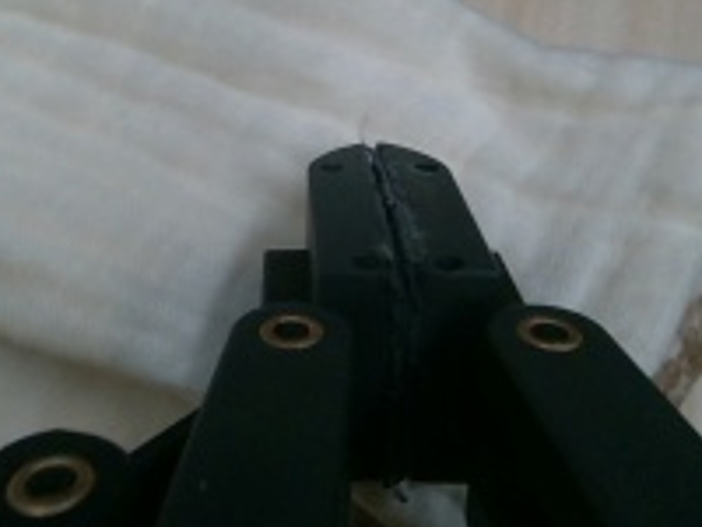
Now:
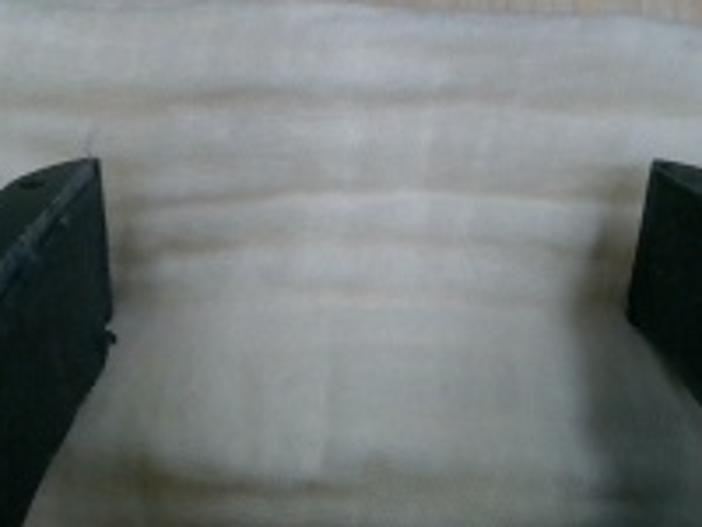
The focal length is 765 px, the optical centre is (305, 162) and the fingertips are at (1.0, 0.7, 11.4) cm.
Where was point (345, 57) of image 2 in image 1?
out of view
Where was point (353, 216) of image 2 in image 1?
[65, 47]
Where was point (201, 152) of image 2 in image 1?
out of view
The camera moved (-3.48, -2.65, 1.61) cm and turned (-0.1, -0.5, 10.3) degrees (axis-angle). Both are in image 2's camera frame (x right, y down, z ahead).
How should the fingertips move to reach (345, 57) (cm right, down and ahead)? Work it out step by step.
In image 1: out of view, so can't triangulate
Depth by eye ≈ 12.7 cm
Right of the camera = (x − centre x) × depth / focal length = (345 − 305) × 12.7 / 765 = 0.7 cm
Down from the camera = (y − centre y) × depth / focal length = (57 − 162) × 12.7 / 765 = -1.7 cm
From the fingertips = (right, down, depth) − fingertips = (0.7, -1.7, 12.7) − (1.0, 0.7, 11.4) = (-0.3, -2.4, 1.3) cm
If I closed now, would that point be between the fingertips? no
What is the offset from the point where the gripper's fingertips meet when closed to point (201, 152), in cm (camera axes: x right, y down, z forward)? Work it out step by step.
In image 1: out of view, so can't triangulate
Depth by eye ≈ 11.9 cm
Right of the camera = (x − centre x) × depth / focal length = (201 − 305) × 11.9 / 765 = -1.6 cm
Down from the camera = (y − centre y) × depth / focal length = (152 − 162) × 11.9 / 765 = -0.2 cm
From the fingertips = (right, down, depth) − fingertips = (-1.6, -0.2, 11.9) − (1.0, 0.7, 11.4) = (-2.6, -0.9, 0.5) cm
If I closed now, would that point be between the fingertips? maybe
